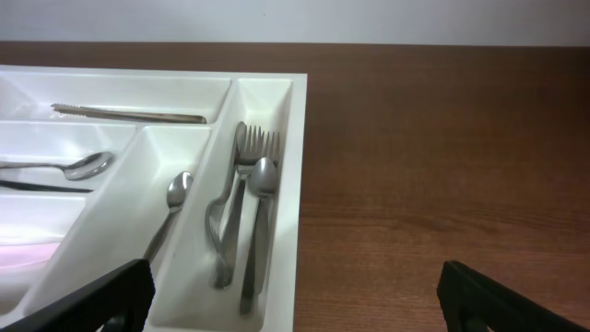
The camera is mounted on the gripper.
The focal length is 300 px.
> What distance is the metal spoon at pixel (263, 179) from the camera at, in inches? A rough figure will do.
12
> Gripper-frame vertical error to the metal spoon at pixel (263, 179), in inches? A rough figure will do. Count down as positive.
3
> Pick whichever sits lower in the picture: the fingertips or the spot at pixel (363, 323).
the spot at pixel (363, 323)
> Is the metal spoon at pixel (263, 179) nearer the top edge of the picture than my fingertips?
yes
